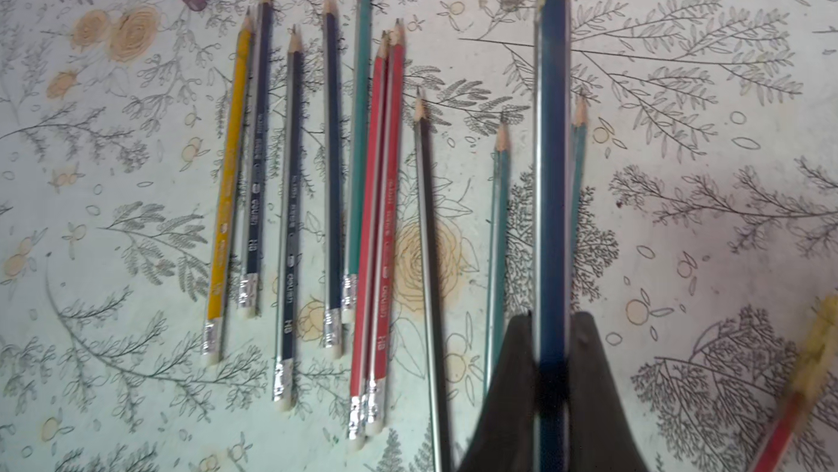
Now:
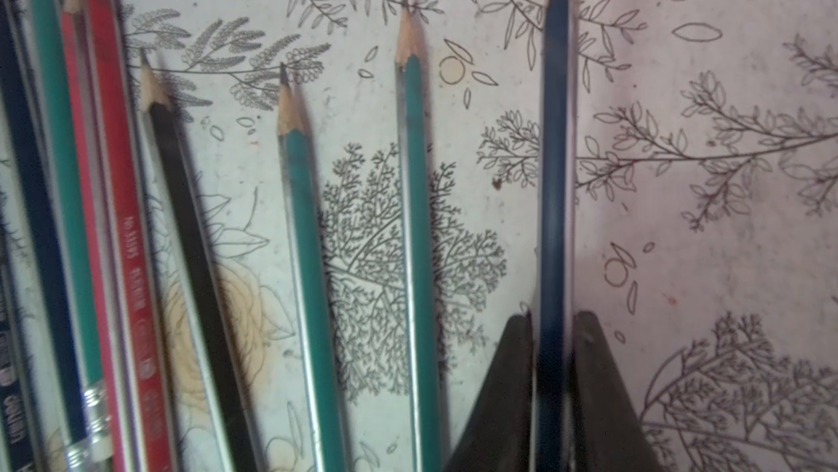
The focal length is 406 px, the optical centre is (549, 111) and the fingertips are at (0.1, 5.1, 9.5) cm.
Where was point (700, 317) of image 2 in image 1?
[732, 304]
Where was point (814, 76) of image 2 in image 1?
[810, 180]
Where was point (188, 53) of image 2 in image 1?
[441, 93]
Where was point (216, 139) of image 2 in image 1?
[449, 146]
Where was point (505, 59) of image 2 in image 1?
[633, 136]
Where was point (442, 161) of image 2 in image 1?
[587, 185]
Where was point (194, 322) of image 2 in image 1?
[424, 249]
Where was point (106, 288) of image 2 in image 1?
[371, 219]
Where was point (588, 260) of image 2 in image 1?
[668, 259]
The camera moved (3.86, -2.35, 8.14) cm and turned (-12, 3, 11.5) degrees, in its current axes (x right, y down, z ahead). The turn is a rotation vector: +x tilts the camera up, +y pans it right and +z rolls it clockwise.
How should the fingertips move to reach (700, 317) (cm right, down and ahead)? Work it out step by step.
In image 1: (732, 304)
Lens distortion: small
Corrected for the turn = (732, 304) rotated by (12, -3, -11.5) degrees = (720, 172)
Disparity in y = 172 - 317 = -145 px
Pixels from centre = 172 - 111 = 61 px
Depth = (focal length · move down - pixels from centre · move ahead) / disparity = (406 · (-2.35) - 61 · 8.14) / (-145) = (-954.1 - 496.54) / (-145) = -1450.64 / (-145) = 10.0 cm
Right of the camera ≈ 3.7 cm
Down from the camera ≈ 4.7 cm
Offset = (right, down, depth) - fingertips = (3.7, 4.7, 10.0) - (0.1, 5.1, 9.5) = (3.6, -0.4, 0.5) cm
If I closed now, would that point be between the fingertips? maybe
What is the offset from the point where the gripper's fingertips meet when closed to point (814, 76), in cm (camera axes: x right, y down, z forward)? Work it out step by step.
In image 1: (810, 180)
Lens distortion: small
Corrected for the turn = (810, 180) rotated by (12, -3, -11.5) degrees = (781, 45)
Disparity in x = 781 - 814 = -33 px
Pixels from centre = 781 - 549 = 232 px
Depth = (focal length · move right - pixels from centre · move ahead) / disparity = (406 · 3.86 - 232 · 8.14) / (-33) = (1567.16 - 1888.48) / (-33) = -321.32 / (-33) = 9.7 cm
Right of the camera = (x - centre x) · depth / focal length = (814 - 549) · 9.7 / 406 = 6.3 cm
Down from the camera = (y - centre y) · depth / focal length = (76 - 111) · 9.7 / 406 = -0.8 cm
Offset = (right, down, depth) - fingertips = (6.3, -0.8, 9.7) - (0.1, 5.1, 9.5) = (6.2, -5.9, 0.2) cm
If I closed now, would that point be between the fingertips? no
